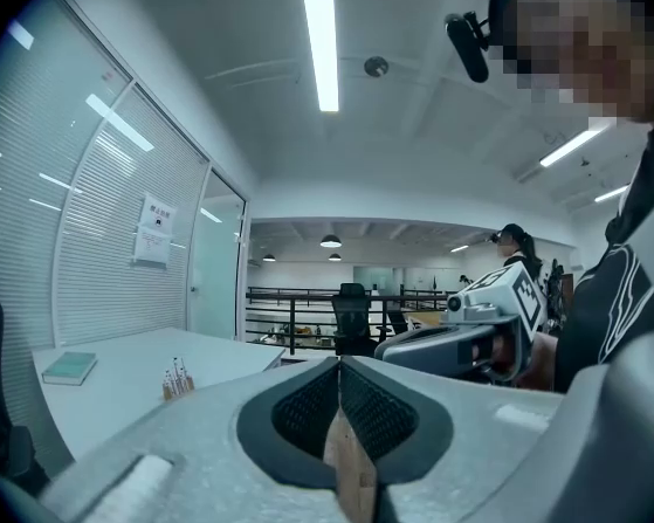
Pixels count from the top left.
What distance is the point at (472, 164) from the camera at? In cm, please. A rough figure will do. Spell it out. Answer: two hundred sixty-five centimetres
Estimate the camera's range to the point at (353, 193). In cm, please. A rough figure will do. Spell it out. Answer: two hundred sixty-four centimetres
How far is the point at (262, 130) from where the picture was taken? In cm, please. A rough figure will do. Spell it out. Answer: two hundred forty-seven centimetres
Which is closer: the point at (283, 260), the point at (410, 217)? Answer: the point at (410, 217)
